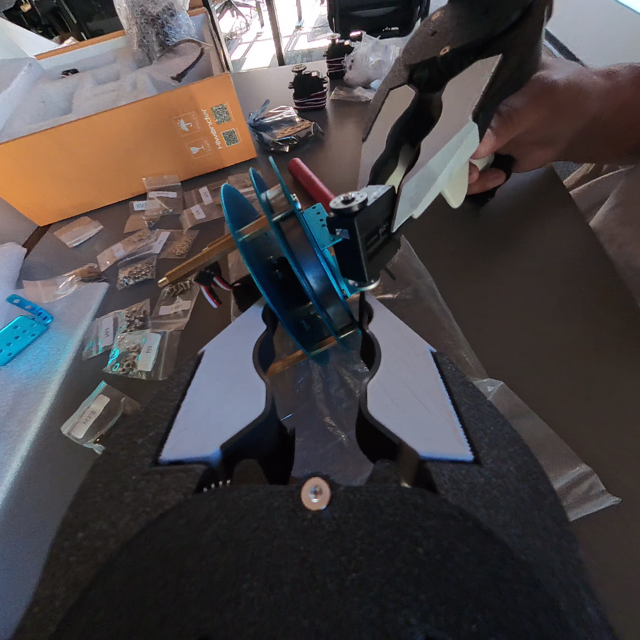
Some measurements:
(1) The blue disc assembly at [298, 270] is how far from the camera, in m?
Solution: approximately 0.103 m
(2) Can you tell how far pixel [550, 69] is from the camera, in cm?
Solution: approximately 17.7 cm
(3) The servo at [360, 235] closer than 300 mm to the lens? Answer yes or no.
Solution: yes
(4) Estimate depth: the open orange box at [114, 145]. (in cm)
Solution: approximately 29.2 cm
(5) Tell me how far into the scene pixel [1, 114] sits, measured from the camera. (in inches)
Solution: approximately 13.3 in
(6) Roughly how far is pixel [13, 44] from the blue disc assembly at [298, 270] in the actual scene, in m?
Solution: approximately 0.691 m
